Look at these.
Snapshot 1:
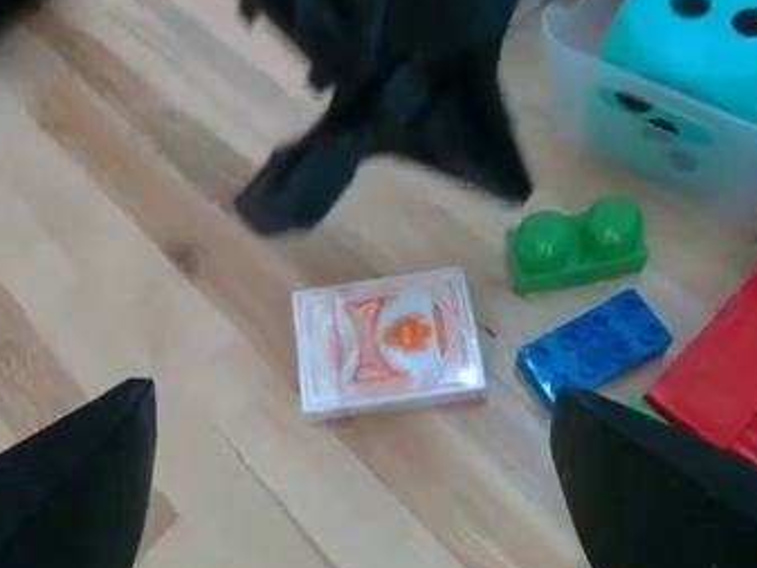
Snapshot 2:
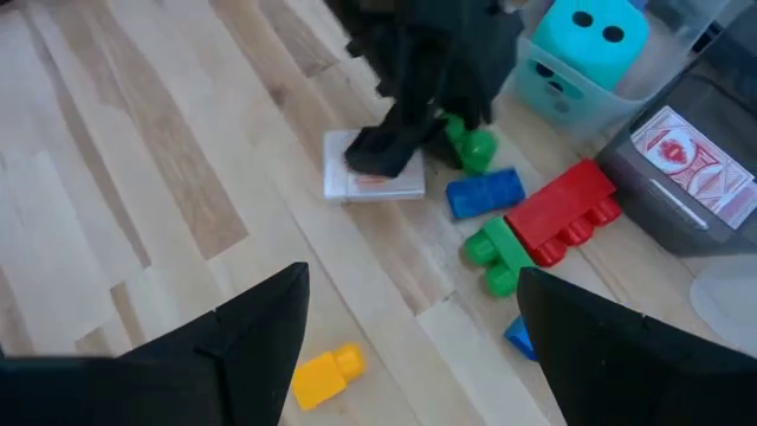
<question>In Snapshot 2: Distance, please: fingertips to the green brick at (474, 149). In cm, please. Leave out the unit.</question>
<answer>25.9</answer>
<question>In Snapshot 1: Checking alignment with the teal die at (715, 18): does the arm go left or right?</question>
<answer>right</answer>
